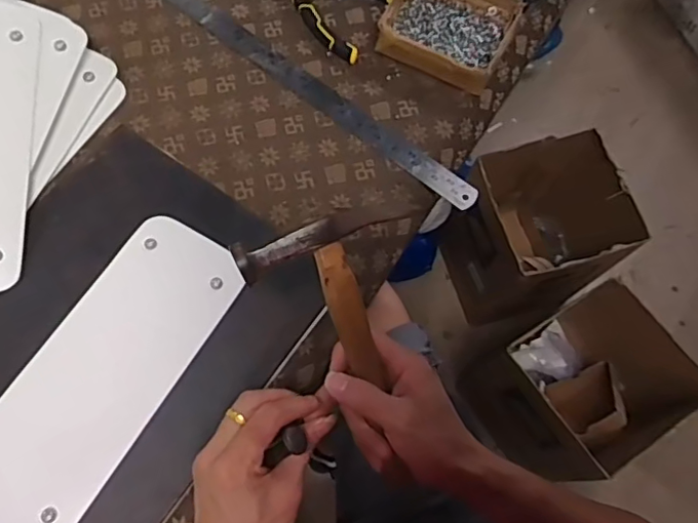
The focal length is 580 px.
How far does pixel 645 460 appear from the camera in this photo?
4.157 feet

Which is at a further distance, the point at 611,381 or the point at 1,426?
the point at 611,381

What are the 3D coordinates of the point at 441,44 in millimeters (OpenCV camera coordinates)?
(105, -248, 670)

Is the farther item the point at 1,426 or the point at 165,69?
the point at 165,69

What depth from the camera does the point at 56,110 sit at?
0.58 metres

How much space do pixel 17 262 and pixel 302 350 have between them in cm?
28.3

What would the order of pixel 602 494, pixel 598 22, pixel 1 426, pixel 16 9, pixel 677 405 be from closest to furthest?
pixel 1 426 < pixel 16 9 < pixel 677 405 < pixel 602 494 < pixel 598 22

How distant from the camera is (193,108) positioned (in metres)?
0.62

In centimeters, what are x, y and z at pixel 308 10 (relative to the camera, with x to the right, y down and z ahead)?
(-4.7, -28.9, 66.6)

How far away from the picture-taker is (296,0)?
2.217 feet

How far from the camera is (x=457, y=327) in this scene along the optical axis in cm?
134.2

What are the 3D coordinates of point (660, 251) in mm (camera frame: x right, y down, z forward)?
(730, -23, 1414)

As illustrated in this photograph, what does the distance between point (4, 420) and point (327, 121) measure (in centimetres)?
42.5

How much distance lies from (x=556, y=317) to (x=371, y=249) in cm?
77.2

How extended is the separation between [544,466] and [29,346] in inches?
36.77

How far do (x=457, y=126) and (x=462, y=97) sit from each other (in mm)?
36

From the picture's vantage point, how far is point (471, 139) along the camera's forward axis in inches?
26.16

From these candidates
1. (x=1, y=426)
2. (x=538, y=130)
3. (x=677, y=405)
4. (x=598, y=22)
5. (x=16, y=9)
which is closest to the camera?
(x=1, y=426)

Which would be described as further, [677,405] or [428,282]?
[428,282]

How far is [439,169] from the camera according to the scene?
614 mm

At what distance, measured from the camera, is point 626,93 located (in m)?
1.64

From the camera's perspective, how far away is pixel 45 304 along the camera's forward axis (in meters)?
0.53

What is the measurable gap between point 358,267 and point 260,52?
0.910ft
